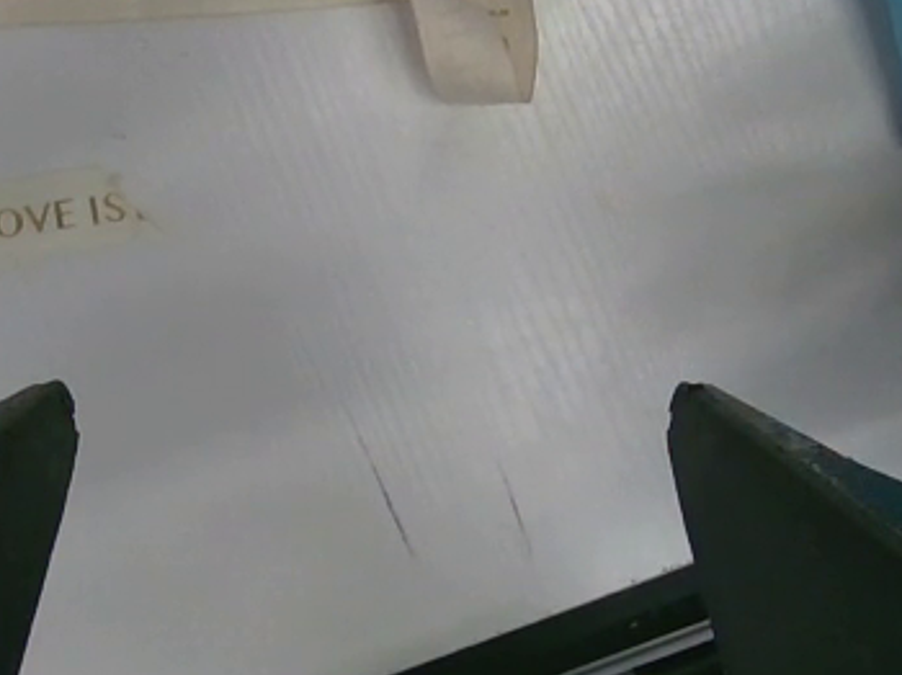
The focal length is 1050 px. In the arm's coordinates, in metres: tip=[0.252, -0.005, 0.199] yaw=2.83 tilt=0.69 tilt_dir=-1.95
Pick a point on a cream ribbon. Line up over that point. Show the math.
Cream ribbon: at (480, 42)
Going straight down, the gripper lands at: (342, 253)
Error right in the picture ~ 0.045 m
Error up in the picture ~ 0.067 m
Picture right, in the arm's axes = (cos(yaw), sin(yaw)) = (cos(2.83), sin(2.83)) = (-0.952, 0.307)
Picture up, in the arm's axes = (-sin(yaw), cos(yaw)) = (-0.307, -0.952)
Move = error right * picture right + error up * picture up = 0.045 * (-0.952, 0.307) + 0.067 * (-0.307, -0.952) = (-0.063, -0.050) m
Goal = tip + move = (0.252, -0.005) + (-0.063, -0.050) = (0.189, -0.055) m
Distance to move = sqrt((-0.063)**2 + (-0.050)**2) = 0.080 m
Lined up to begin with (within 0.02 m)? 0.080 >= 0.02, so no
